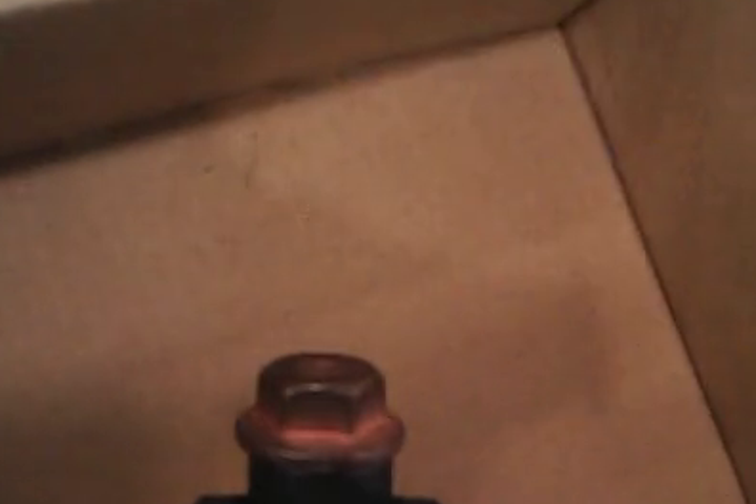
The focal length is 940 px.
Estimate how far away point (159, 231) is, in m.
0.156
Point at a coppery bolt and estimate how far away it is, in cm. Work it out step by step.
Location: (319, 409)
Opposite edges: (251, 407), (386, 407)
Size in the image = 386 - 251 = 135 px
Physical size: about 1.6 cm
Distance from the camera = focal length * physical size / size in the image = 940 * 1.6 / 135 = 11.1 cm
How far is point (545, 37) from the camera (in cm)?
18.6
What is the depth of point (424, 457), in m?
0.164
